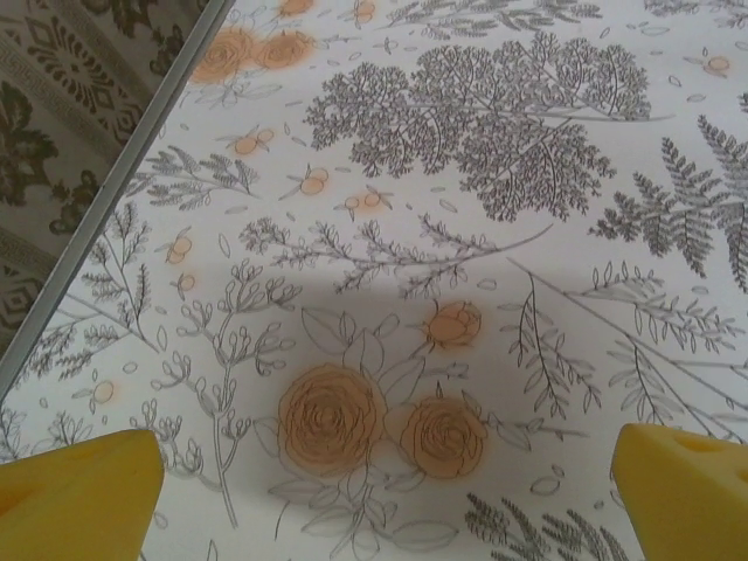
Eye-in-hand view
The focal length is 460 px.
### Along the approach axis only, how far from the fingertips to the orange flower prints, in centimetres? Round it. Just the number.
6

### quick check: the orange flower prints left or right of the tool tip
left

